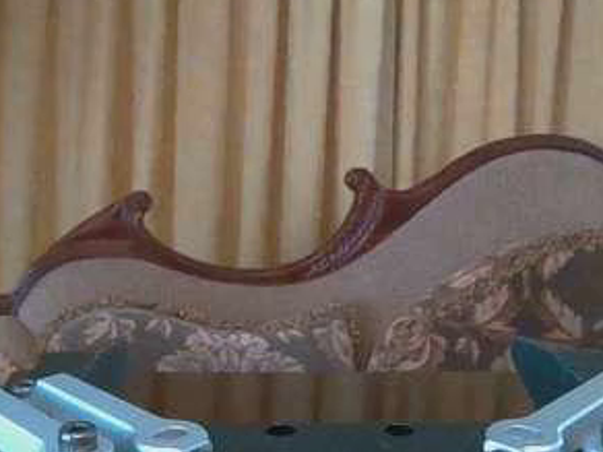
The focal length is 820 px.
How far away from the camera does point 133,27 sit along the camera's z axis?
244.5 cm

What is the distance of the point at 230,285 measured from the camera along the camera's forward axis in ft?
6.639

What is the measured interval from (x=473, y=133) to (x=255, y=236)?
80.5 centimetres

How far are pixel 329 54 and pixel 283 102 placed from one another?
207 millimetres

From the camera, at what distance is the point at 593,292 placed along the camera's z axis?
1894 mm

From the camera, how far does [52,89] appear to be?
243.8cm

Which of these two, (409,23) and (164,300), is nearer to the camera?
(164,300)

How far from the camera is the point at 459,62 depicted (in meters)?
2.697

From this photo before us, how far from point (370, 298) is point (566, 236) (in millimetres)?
490

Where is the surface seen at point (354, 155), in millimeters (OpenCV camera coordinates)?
(164, -225, 2558)

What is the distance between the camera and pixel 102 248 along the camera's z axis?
1.971 m

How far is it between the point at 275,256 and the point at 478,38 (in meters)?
0.988

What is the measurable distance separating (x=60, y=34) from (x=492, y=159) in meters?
1.328

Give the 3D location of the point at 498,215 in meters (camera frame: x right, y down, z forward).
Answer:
(0.502, -0.030, 2.091)

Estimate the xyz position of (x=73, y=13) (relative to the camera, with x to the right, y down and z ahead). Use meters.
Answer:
(-0.694, -0.648, 2.412)

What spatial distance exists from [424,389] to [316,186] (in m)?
1.777

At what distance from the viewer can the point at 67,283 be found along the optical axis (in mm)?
1915

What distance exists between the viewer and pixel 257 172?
2.577 m

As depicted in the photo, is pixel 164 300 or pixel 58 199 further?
pixel 58 199

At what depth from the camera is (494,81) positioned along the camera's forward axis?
2.688 m
